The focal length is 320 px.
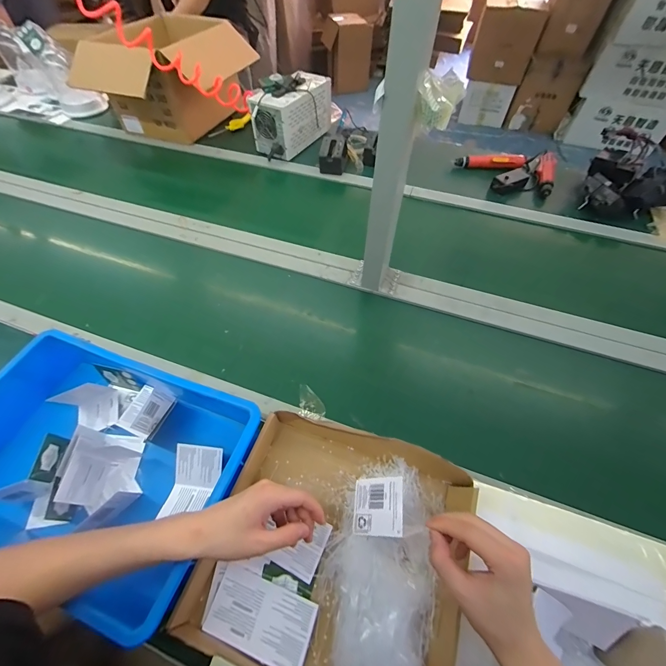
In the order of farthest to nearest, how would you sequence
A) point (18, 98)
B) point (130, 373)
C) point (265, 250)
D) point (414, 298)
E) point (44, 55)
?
point (18, 98) > point (44, 55) > point (265, 250) > point (414, 298) > point (130, 373)

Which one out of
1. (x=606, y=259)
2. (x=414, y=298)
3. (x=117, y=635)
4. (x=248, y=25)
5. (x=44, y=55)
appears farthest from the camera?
(x=248, y=25)

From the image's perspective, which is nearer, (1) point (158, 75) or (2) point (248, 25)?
(1) point (158, 75)

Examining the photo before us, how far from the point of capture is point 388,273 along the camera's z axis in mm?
702

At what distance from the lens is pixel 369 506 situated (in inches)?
15.09

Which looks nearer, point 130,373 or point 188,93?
point 130,373

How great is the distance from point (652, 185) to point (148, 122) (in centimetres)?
141.2

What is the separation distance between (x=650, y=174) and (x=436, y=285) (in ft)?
1.950

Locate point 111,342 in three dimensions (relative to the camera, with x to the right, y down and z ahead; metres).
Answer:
(-0.442, 0.019, 0.630)

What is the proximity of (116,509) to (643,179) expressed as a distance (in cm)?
124.8

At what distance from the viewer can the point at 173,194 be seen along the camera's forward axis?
3.558 feet

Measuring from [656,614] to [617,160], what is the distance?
90.7 cm

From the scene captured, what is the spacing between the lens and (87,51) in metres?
0.875

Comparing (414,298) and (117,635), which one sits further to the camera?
(414,298)

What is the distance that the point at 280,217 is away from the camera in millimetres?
1056

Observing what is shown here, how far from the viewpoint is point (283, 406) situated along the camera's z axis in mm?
545

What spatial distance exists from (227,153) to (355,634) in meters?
1.194

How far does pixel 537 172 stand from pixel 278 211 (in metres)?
0.785

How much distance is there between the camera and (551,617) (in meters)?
0.344

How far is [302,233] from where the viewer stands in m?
1.069

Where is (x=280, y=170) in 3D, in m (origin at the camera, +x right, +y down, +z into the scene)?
(-0.161, -0.501, 0.973)

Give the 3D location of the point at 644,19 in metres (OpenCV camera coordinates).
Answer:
(1.719, -1.727, 1.742)

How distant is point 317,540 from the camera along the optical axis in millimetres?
426
